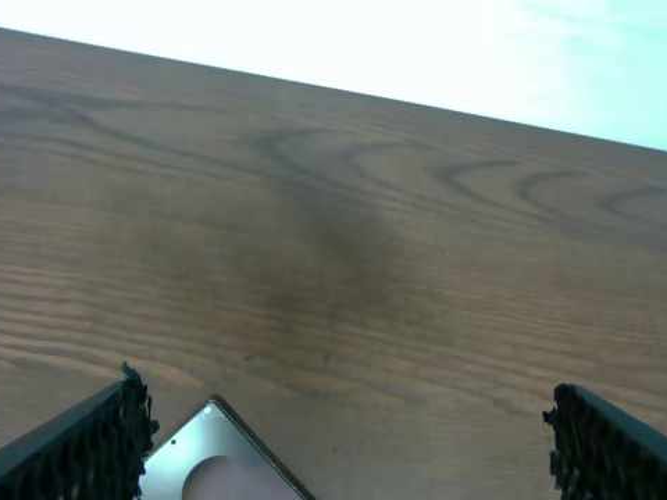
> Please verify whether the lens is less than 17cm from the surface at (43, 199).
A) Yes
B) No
B) No
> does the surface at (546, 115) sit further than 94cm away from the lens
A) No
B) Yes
A) No
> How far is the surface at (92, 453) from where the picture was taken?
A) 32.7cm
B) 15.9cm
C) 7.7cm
C) 7.7cm
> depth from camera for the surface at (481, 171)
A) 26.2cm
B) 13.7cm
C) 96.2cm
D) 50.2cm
D) 50.2cm
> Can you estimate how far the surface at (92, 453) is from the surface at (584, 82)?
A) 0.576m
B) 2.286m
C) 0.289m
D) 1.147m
A) 0.576m
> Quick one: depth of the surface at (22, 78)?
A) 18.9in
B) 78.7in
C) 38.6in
A) 18.9in
